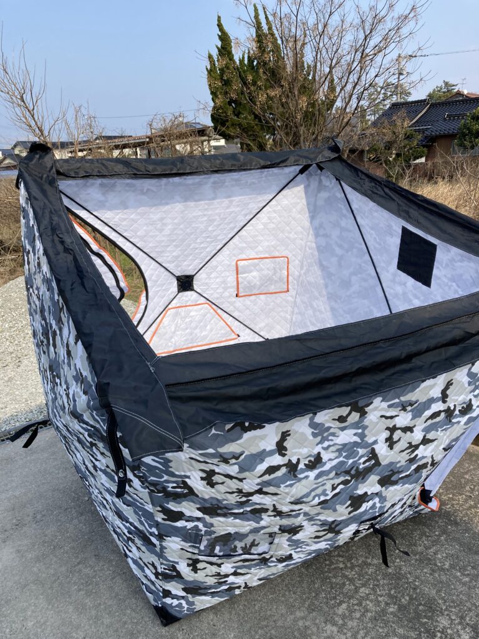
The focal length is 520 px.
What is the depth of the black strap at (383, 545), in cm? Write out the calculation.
Opposite edges: (372, 526), (410, 555)
True size ≈ 15.2 cm
Apparent size = √((410 − 372)² + (555 − 526)²) = 48 px
Depth = focal length × true size / apparent size = 520 × 15.2 / 48 = 164.7 cm
